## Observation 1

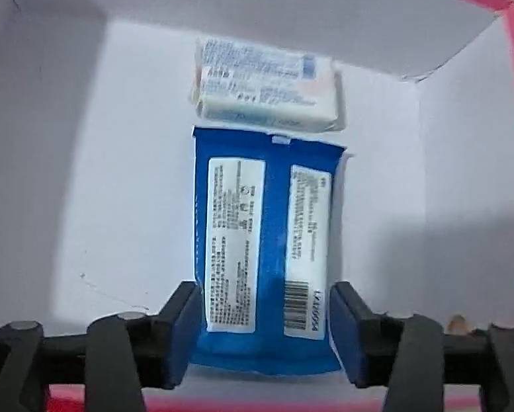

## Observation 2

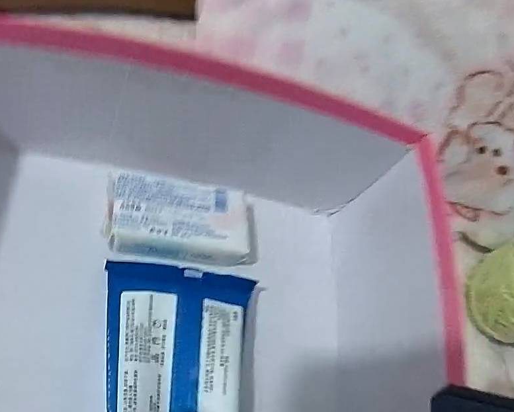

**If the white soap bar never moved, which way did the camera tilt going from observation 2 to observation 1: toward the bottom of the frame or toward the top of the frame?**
toward the bottom of the frame

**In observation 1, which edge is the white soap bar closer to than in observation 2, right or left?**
right

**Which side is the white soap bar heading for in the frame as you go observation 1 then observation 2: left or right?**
left

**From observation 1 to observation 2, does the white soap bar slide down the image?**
yes

